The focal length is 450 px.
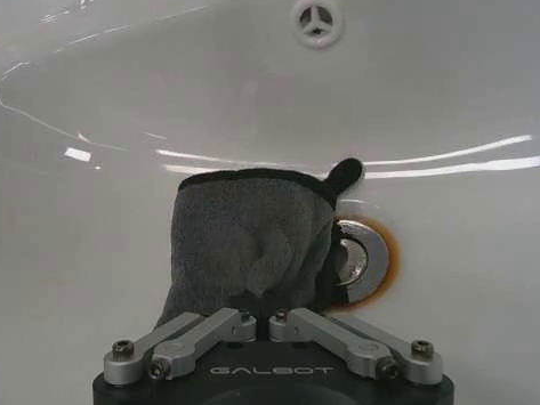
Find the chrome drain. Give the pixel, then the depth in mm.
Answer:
(368,261), 260 mm

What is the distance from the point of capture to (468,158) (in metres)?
0.258

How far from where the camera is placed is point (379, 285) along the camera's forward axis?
0.249m

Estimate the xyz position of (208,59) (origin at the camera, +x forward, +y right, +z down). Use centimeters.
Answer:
(27.8, -3.9, -9.0)

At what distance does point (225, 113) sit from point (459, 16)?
146mm

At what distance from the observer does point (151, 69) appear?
297 mm

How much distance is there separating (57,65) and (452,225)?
0.287 meters

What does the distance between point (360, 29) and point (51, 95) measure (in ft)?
0.741

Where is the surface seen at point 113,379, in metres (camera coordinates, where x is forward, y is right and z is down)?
(0.111, -0.040, 0.046)

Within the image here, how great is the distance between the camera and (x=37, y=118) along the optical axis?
0.321 metres

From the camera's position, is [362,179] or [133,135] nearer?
[362,179]

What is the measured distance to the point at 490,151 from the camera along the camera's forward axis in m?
0.252

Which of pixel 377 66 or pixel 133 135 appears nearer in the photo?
pixel 377 66

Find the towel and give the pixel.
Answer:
[257,249]

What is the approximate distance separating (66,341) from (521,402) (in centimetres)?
24.6

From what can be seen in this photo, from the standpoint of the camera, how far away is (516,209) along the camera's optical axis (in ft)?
0.789

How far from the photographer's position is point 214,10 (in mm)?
257

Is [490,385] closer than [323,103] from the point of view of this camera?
Yes

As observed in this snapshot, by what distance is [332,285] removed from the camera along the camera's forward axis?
0.250 metres
